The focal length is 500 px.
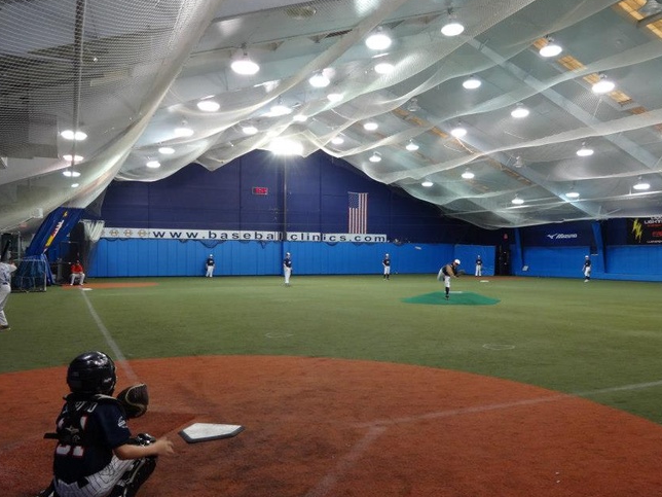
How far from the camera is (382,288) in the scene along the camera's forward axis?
24771mm

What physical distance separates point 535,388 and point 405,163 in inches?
979

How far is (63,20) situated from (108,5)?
48 centimetres

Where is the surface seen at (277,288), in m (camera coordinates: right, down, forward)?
(-2.64, 1.97, 24.37)

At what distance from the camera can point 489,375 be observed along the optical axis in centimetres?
723

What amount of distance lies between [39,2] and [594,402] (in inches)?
292

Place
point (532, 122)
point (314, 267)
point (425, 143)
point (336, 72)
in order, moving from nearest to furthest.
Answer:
1. point (336, 72)
2. point (532, 122)
3. point (425, 143)
4. point (314, 267)

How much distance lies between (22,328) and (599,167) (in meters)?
25.7

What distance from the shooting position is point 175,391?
6.45m

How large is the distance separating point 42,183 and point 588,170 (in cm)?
2478

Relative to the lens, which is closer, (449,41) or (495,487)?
(495,487)

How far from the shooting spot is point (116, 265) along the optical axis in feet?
113

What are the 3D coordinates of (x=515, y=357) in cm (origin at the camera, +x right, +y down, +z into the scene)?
(315, 186, 843)

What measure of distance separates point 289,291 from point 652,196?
71.0 ft

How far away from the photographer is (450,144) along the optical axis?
84.4 feet

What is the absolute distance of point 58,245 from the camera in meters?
29.4

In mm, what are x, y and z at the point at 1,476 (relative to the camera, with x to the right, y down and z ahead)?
(-2635, 1827, 3964)

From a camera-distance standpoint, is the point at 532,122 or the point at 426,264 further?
the point at 426,264

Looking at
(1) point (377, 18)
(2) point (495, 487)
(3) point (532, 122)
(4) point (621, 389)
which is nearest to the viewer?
(2) point (495, 487)

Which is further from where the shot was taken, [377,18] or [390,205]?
[390,205]

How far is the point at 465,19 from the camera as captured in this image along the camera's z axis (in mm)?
11156

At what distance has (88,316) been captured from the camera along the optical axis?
45.0 feet

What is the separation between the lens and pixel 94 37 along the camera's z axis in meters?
5.63
